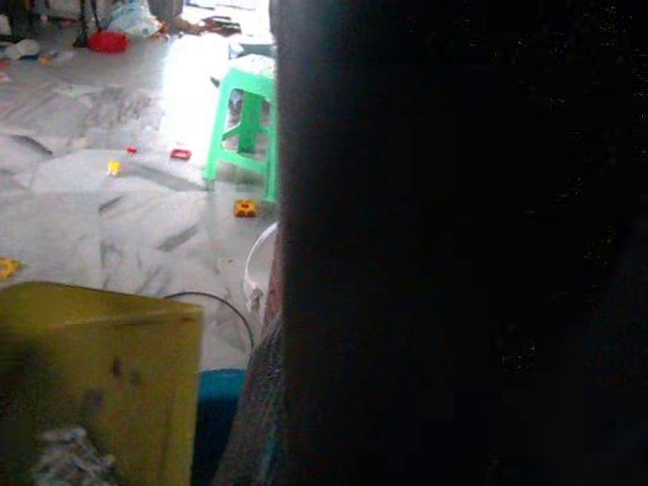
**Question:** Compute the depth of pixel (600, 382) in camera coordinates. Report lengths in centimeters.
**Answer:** Close to 6.2 cm.

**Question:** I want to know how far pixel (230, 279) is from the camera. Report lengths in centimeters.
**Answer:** The depth is 107.2 cm.

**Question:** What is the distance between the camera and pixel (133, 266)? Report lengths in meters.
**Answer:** 1.050 m.

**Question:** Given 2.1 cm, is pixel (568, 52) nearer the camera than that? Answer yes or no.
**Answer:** No

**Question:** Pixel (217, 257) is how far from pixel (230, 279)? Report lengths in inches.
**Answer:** About 3.7 in, straight-line.

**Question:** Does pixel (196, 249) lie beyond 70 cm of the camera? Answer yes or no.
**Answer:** Yes

